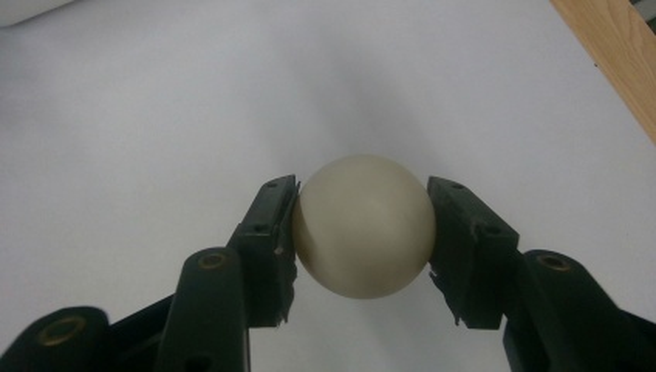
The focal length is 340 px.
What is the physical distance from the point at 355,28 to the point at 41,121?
0.21 m

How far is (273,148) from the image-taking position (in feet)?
0.73

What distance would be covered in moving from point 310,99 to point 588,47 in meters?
0.25

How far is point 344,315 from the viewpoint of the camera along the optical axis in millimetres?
212

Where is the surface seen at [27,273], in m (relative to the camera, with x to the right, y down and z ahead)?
(-0.172, 0.050, 0.192)

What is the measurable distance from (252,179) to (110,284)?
10.3 centimetres

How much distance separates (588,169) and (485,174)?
85 mm

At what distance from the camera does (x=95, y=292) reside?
0.638 feet

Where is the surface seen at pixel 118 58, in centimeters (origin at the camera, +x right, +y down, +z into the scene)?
(-13.6, -8.3, 21.7)

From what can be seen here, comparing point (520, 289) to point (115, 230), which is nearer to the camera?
point (520, 289)

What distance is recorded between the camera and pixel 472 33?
0.842 feet

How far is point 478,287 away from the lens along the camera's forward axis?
7.3cm

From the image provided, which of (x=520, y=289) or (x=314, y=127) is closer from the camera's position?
(x=520, y=289)

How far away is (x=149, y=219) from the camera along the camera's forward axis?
20.5 cm

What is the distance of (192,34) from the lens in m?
0.23

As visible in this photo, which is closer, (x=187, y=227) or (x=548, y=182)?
(x=187, y=227)

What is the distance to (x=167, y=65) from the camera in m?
0.22
